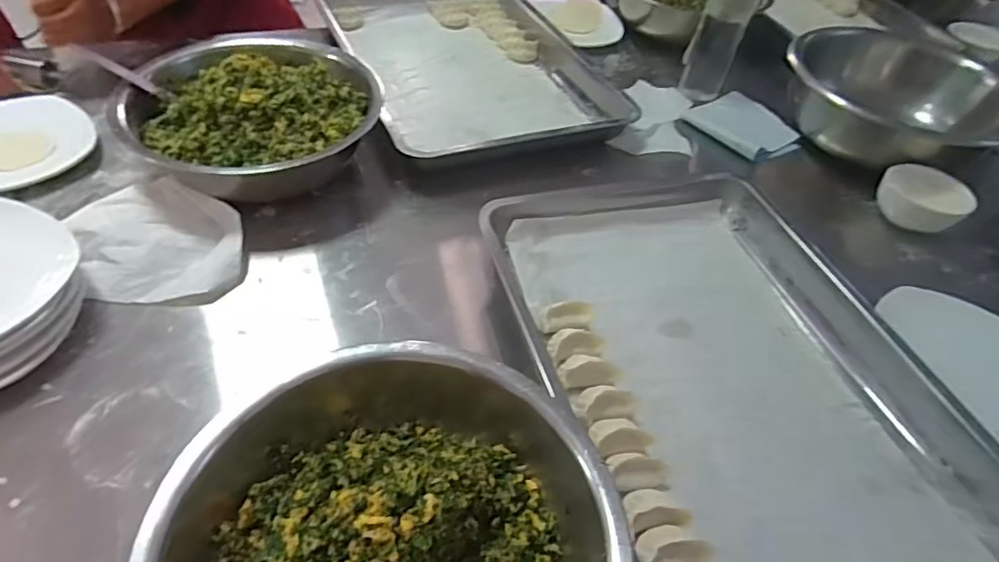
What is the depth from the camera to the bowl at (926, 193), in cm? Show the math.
Edge pixels: (875, 198), (977, 198)
Actual size across the view ≈ 12.9 cm
Size in the image = 977 - 875 = 102 px
Focal length ≈ 570 px
Distance = focal length · actual size / size in the image = 570 · 12.9 / 102 = 72.1 cm
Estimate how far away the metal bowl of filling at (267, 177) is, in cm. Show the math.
Edge pixels: (104, 114), (380, 114)
Actual size across the view ≈ 32.5 cm
Size in the image = 380 - 104 = 276 px
Distance = focal length · actual size / size in the image = 570 · 32.5 / 276 = 67.1 cm
